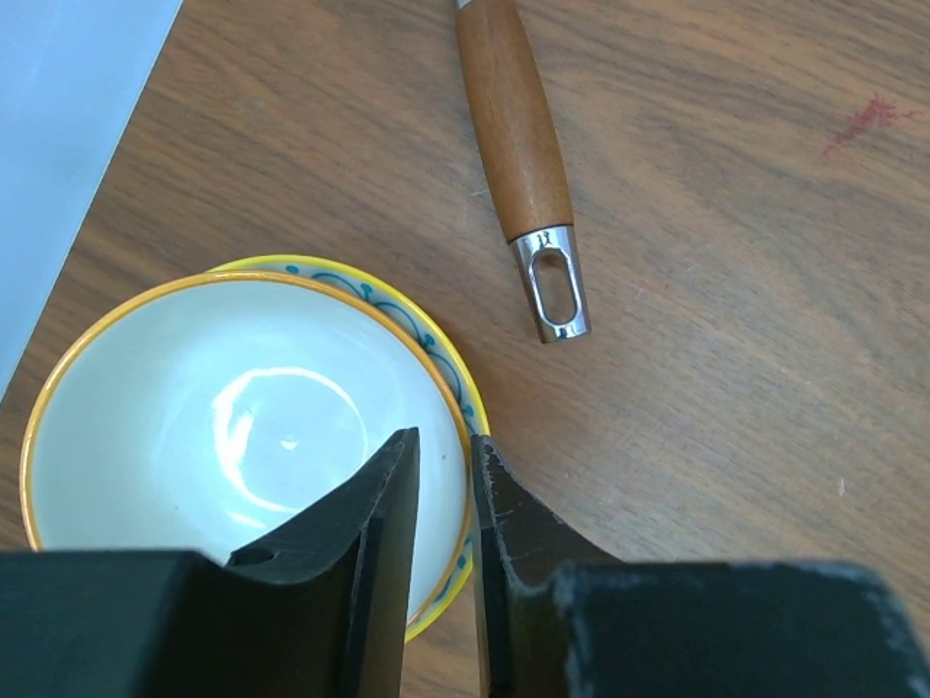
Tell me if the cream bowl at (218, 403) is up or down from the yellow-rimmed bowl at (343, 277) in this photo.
Down.

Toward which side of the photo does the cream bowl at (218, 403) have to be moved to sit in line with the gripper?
Right.

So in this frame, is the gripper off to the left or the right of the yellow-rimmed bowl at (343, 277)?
Right.

